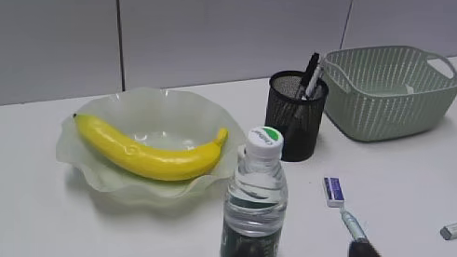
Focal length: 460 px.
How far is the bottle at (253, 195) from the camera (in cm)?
42.2
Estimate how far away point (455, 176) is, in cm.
67.5
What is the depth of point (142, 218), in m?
0.513
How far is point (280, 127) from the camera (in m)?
0.623
